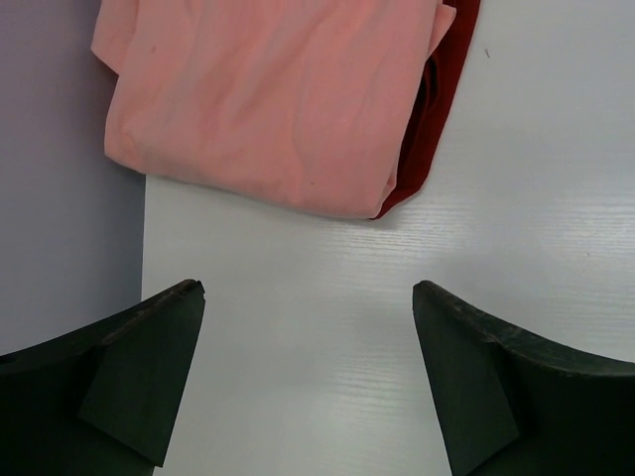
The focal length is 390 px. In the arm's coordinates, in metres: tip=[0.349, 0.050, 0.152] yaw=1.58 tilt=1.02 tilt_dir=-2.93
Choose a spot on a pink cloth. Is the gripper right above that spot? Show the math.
Pink cloth: pixel (276, 101)
Spot straight below the gripper: (370, 284)
Offset right in the picture ~ -0.049 m
Offset up in the picture ~ 0.118 m
Picture right, in the arm's axes = (cos(yaw), sin(yaw)) = (cos(1.58), sin(1.58)) = (-0.009, 1.000)
Picture up, in the arm's axes = (-sin(yaw), cos(yaw)) = (-1.000, -0.009)
Move = offset right * picture right + offset up * picture up = -0.049 * (-0.009, 1.000) + 0.118 * (-1.000, -0.009) = (-0.118, -0.050) m
New position = tip + move = (0.349, 0.050) + (-0.118, -0.050) = (0.231, 0.000) m
Distance to move = sqrt((-0.118)**2 + (-0.050)**2) = 0.128 m
Lined up (within 0.02 m)? 0.128 >= 0.02, so no
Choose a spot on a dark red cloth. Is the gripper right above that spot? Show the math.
Dark red cloth: pixel (444, 66)
Spot straight below the gripper: (370, 284)
Offset right in the picture ~ 0.055 m
Offset up in the picture ~ 0.145 m
Picture right, in the arm's axes = (cos(yaw), sin(yaw)) = (cos(1.58), sin(1.58)) = (-0.009, 1.000)
Picture up, in the arm's axes = (-sin(yaw), cos(yaw)) = (-1.000, -0.009)
Move = offset right * picture right + offset up * picture up = 0.055 * (-0.009, 1.000) + 0.145 * (-1.000, -0.009) = (-0.145, 0.054) m
New position = tip + move = (0.349, 0.050) + (-0.145, 0.054) = (0.204, 0.104) m
Distance to move = sqrt((-0.145)**2 + 0.054**2) = 0.155 m
Lined up (within 0.02 m)? 0.155 >= 0.02, so no
